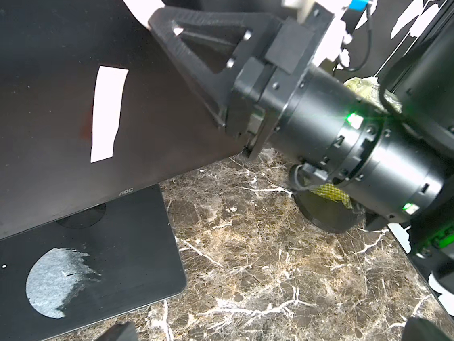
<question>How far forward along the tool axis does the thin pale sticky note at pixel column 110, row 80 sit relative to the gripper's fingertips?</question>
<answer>Around 14 centimeters.</answer>
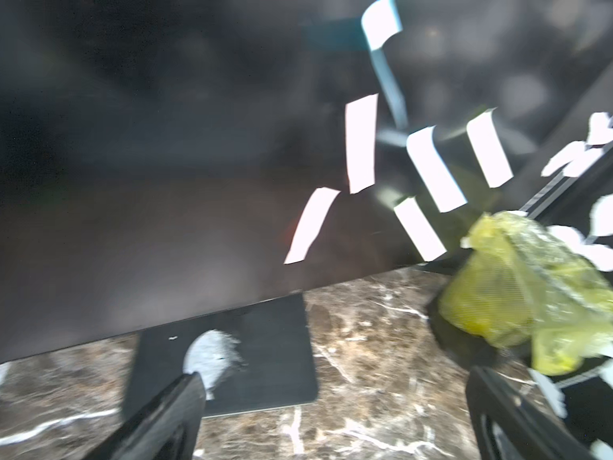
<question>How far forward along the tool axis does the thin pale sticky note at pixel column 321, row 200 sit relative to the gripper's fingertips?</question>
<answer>Around 16 centimeters.</answer>
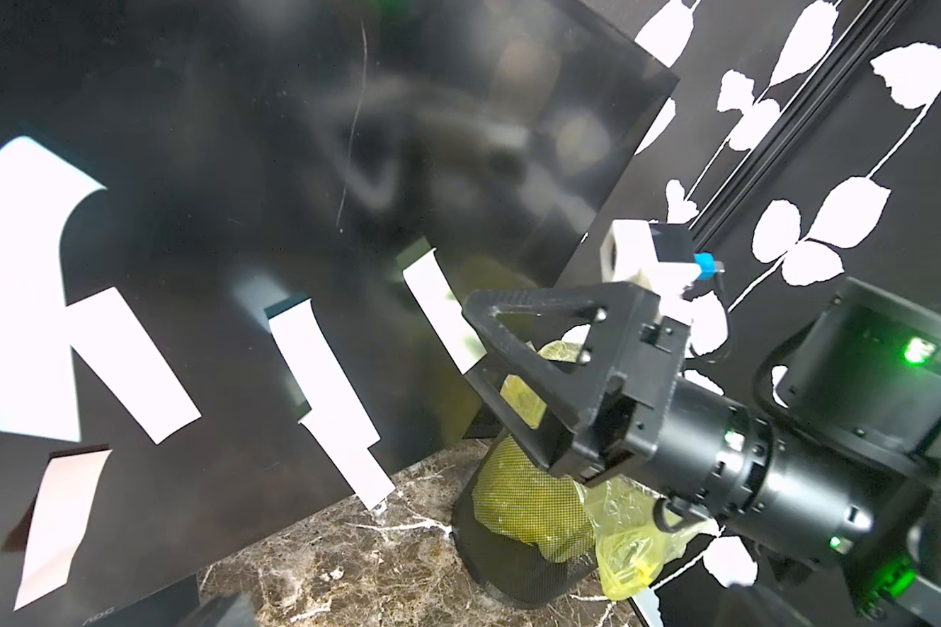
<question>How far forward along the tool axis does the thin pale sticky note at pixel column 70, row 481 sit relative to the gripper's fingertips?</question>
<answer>Around 8 centimeters.</answer>
